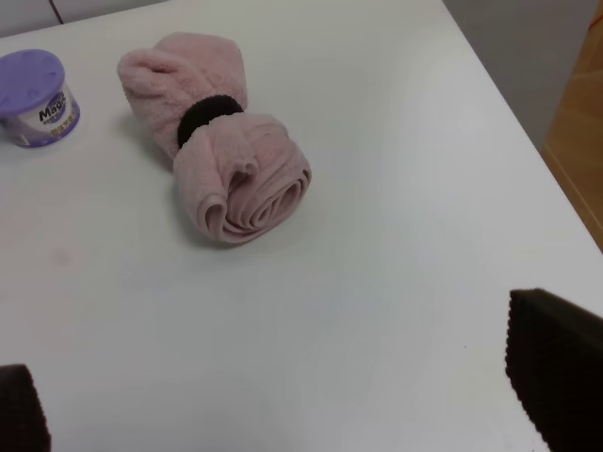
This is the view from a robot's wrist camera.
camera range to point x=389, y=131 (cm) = 47.9
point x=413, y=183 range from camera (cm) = 44.4
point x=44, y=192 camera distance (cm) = 47.1
